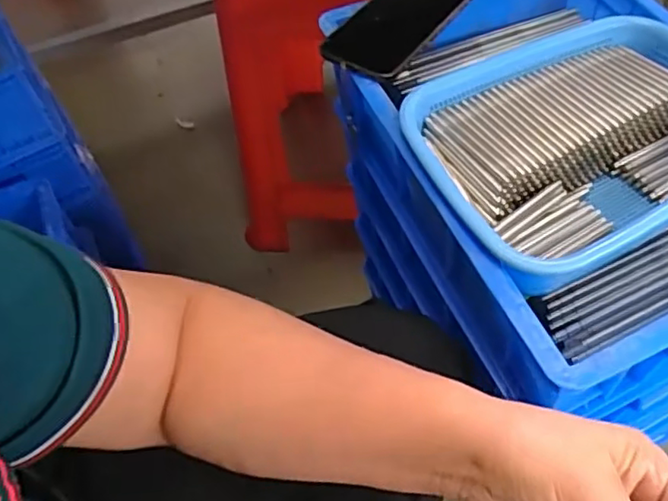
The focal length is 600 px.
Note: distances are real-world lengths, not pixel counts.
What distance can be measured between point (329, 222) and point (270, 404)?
0.63 metres

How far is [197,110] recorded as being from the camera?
1.39m

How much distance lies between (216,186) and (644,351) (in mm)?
910

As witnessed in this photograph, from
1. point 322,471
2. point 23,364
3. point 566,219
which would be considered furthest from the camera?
point 566,219

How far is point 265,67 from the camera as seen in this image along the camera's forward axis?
0.78 m

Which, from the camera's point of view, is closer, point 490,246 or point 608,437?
point 608,437

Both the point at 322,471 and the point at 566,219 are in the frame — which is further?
the point at 566,219

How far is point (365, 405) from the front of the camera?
1.094 ft

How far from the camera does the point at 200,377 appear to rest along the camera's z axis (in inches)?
14.15

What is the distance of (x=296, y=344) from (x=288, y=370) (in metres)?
0.02

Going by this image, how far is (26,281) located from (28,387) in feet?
0.14

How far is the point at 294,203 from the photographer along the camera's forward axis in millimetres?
963

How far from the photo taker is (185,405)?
0.36 m

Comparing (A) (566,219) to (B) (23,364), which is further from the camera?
(A) (566,219)

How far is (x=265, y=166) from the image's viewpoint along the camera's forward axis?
0.93 m

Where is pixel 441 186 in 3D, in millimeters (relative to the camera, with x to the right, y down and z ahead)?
(77, -46, 412)

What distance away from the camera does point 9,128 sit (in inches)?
29.12

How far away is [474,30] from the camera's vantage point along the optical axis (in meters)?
0.61

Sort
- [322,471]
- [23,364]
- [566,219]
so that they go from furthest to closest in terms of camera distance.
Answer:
[566,219]
[322,471]
[23,364]

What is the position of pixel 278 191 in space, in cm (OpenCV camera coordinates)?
(-7.6, -9.5, 95.6)

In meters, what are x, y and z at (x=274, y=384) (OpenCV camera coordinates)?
(-0.028, 0.072, 0.352)

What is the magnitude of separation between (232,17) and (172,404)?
1.642 feet

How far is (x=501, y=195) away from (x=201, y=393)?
0.24m
